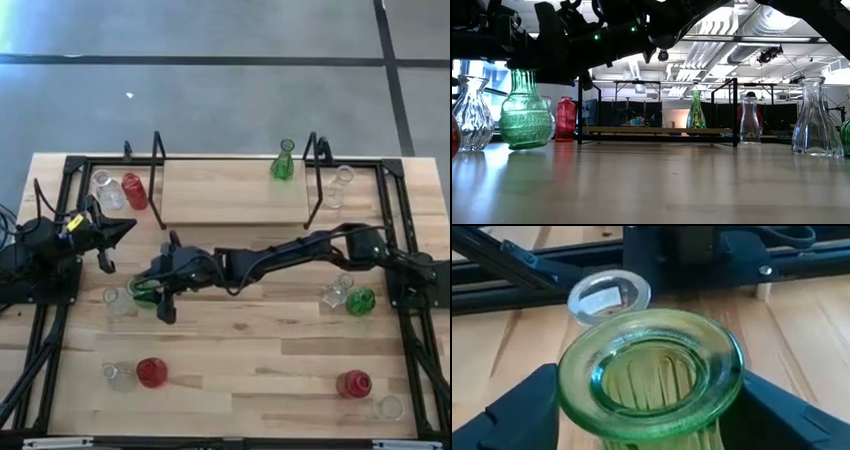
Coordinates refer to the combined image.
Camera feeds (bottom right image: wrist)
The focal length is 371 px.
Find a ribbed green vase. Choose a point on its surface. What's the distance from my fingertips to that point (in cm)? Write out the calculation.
Where the fingertips would meet: at (637, 379), depth ≈ 10.9 cm
Ribbed green vase: at (650, 408), depth ≈ 8.5 cm
Ahead = object depth − fingertip depth = 8.5 − 10.9 = -2.4 cm
Right of the fingertips ≈ 0.1 cm
Down from the fingertips ≈ 0.3 cm
Straight-line distance = √(ahead² + right² + down²) = √((-2.4)² + 0.1² + 0.3²) = 2.4 cm
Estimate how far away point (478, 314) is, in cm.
36.4
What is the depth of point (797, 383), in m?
0.244
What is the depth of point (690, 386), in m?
0.091
